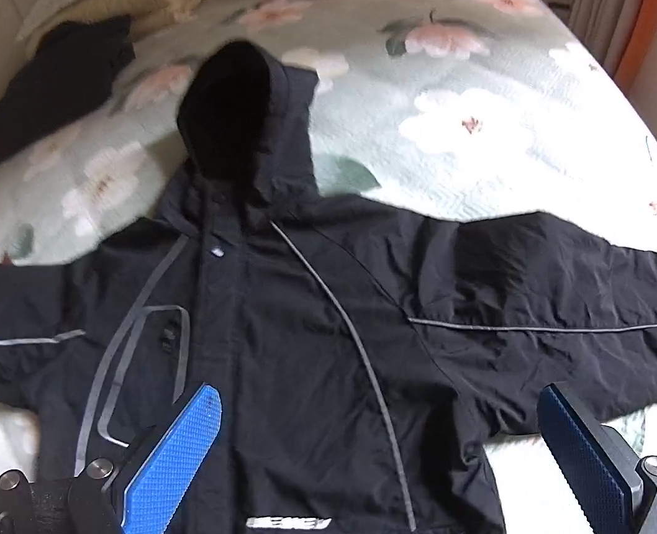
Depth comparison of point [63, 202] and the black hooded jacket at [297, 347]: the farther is point [63, 202].
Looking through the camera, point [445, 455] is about 302mm away.
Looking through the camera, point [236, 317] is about 415mm away.
